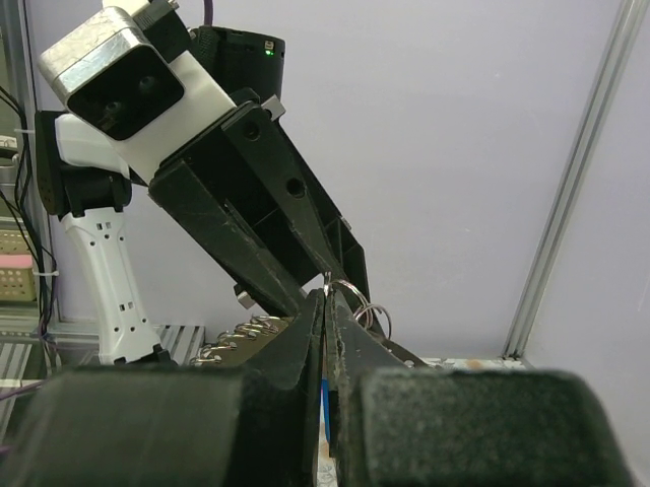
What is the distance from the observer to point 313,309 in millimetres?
120

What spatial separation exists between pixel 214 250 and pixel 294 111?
595 mm

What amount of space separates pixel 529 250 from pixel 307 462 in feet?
3.041

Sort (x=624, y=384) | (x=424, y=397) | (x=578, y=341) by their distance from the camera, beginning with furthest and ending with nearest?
(x=578, y=341) → (x=624, y=384) → (x=424, y=397)

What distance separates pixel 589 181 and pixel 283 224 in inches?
31.53

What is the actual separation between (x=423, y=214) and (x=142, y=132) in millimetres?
696

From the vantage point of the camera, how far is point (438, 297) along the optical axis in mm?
894

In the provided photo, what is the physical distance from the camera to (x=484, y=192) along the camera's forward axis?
818 millimetres

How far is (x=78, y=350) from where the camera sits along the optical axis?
760 mm

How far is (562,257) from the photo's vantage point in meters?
0.844

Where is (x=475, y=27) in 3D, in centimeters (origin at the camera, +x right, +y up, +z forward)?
(26.4, 39.5, 70.6)

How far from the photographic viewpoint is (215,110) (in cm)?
18.7

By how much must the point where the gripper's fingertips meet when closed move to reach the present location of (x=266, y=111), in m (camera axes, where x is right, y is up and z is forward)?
(-0.030, 0.086, 0.047)

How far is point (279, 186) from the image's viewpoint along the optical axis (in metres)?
0.183

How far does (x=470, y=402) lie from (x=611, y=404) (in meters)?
0.873

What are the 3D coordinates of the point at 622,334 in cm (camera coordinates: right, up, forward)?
(51.6, -15.2, 69.0)

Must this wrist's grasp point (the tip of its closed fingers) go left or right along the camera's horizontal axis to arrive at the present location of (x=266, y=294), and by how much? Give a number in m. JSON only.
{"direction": "left", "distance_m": 0.027}

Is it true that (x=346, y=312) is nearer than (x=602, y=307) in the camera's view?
Yes

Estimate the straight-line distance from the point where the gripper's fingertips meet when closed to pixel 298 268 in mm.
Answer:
73

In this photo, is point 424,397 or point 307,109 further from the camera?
point 307,109

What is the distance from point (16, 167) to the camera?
0.675 m

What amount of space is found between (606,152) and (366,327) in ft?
2.628

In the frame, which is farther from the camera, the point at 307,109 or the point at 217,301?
the point at 217,301

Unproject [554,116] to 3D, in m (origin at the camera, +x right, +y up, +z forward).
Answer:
(0.445, 0.261, 0.777)

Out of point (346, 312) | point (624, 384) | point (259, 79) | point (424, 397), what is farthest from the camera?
point (624, 384)

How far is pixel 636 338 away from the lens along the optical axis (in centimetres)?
66.4

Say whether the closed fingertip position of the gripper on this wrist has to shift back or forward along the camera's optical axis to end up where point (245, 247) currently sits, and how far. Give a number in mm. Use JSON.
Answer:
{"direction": "forward", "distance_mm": 32}
